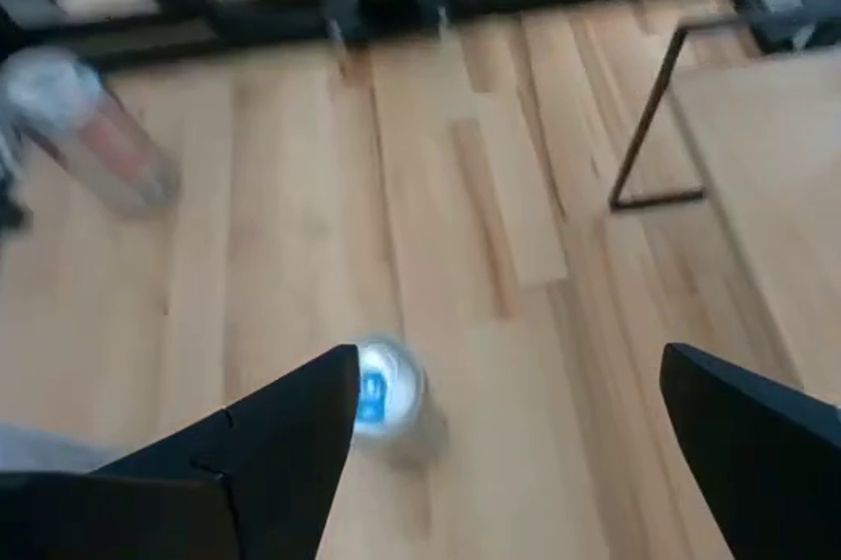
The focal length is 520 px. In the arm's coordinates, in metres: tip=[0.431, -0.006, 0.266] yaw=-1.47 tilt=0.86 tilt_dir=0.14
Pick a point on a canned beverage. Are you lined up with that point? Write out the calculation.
Canned beverage: at (73, 116)
Where the gripper would land if lowered straight down: (500, 497)
Error right in the picture: about -0.289 m
Error up in the picture: about 0.228 m
Picture right, in the arm's axes = (cos(yaw), sin(yaw)) = (cos(-1.47), sin(-1.47)) = (0.101, -0.995)
Picture up, in the arm's axes = (-sin(yaw), cos(yaw)) = (0.995, 0.101)
Move = error right * picture right + error up * picture up = -0.289 * (0.101, -0.995) + 0.228 * (0.995, 0.101) = (0.198, 0.311) m
Goal = tip + move = (0.431, -0.006) + (0.198, 0.311) = (0.629, 0.305) m
Distance to move = sqrt(0.198^2 + 0.311^2) = 0.369 m
Lined up (within 0.02 m)? 0.369 >= 0.02, so no
